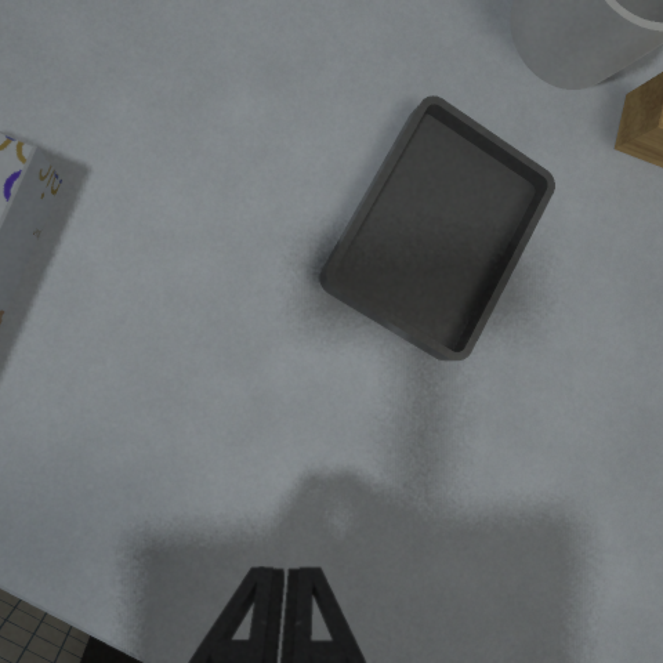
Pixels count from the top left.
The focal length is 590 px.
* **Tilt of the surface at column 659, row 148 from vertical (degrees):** 0°
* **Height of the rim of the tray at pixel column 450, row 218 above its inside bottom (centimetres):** 0.9 centimeters
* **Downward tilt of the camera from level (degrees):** 77°
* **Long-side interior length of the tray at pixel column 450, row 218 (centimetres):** 7.5 centimeters
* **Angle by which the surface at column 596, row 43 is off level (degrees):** 89°
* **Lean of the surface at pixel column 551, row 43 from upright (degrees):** 3°
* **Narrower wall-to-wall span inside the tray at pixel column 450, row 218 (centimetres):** 5.5 centimeters
